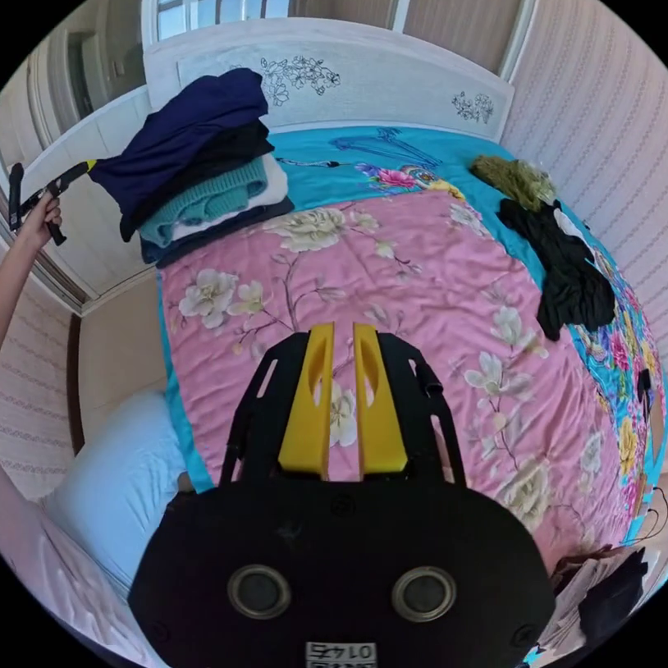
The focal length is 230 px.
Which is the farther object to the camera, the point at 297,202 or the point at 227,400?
the point at 297,202

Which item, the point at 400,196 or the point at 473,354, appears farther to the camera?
the point at 400,196

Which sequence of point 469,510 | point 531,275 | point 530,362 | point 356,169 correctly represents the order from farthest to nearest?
point 356,169 > point 531,275 > point 530,362 > point 469,510

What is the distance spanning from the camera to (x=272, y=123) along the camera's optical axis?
58.0cm

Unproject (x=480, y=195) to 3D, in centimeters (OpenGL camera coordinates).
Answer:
(49.3, 46.2, -59.9)

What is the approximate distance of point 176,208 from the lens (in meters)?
0.30

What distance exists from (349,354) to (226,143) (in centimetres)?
38.4

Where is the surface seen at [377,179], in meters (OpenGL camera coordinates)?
(0.126, 0.448, -0.574)

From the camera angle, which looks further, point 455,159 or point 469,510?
point 455,159

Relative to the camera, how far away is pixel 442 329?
372mm

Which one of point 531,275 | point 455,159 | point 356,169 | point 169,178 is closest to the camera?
point 169,178

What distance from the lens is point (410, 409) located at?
73 millimetres

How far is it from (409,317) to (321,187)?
419mm

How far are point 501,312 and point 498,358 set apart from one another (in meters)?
0.10

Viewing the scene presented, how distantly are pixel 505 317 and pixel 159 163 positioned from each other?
2.262ft

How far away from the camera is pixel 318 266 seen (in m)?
0.40

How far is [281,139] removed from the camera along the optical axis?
2.004 ft

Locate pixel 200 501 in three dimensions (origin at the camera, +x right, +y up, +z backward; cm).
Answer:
(-3.4, -4.3, -4.4)

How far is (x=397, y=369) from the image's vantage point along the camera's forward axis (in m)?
0.09

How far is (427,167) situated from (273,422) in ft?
2.94

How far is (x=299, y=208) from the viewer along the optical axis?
0.48 metres

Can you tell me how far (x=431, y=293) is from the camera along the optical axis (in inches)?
15.69

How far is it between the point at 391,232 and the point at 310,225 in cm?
17.4
